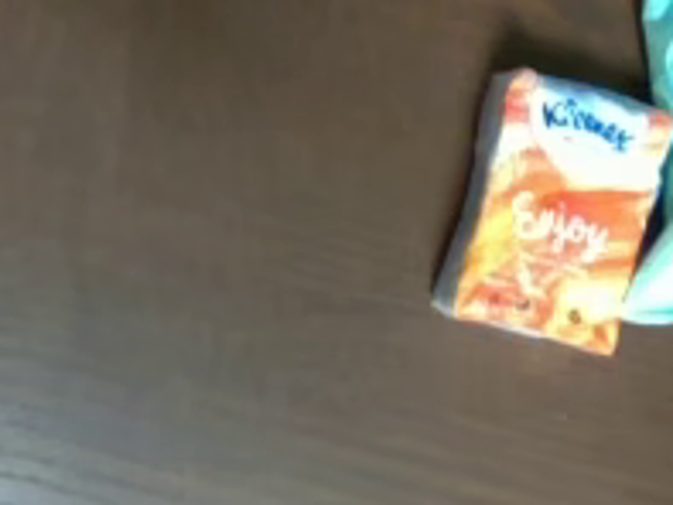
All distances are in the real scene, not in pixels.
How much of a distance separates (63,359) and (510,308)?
5.14 inches

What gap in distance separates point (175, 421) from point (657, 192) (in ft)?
0.518

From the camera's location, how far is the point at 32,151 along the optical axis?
12.58 inches

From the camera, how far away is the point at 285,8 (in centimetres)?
33.2

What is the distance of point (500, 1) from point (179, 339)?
0.459 ft

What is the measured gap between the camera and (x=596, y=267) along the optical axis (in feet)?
1.050

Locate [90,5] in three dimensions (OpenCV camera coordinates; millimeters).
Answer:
(-70, -70, 322)

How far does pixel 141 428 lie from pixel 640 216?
0.158m

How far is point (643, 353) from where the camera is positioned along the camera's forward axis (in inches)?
14.05

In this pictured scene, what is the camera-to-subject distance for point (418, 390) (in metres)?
0.343

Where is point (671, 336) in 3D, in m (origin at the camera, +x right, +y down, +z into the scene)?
(0.107, 0.028, 0.358)

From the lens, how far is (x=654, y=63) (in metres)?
0.337

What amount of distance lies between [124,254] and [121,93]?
4.6 cm

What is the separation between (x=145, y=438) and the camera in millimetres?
328

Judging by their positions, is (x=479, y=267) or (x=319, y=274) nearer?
(x=479, y=267)

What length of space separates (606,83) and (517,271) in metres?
0.074

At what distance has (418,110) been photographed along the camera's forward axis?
0.340m

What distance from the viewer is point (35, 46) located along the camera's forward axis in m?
0.319

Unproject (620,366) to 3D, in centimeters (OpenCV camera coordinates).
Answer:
(9.0, 3.7, 35.5)
